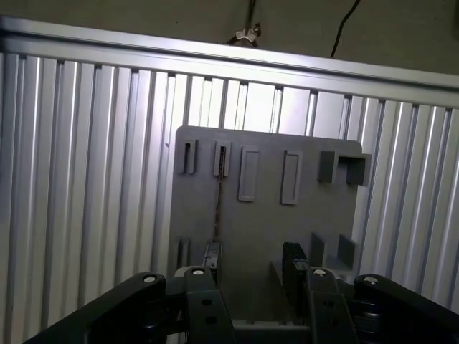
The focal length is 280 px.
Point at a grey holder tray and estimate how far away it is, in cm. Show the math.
Location: (290, 185)
Edge pixels: (258, 320), (274, 134)
Size in pixels = sqrt((274 - 258)**2 + (320 - 134)**2) = 187 px
Physical size ~ 21.4 cm
Distance from the camera = focal length * physical size / size in pixels = 280 * 21.4 / 187 = 32.0 cm
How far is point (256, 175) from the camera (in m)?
0.309
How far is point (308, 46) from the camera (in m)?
1.045
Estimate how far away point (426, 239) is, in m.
0.333
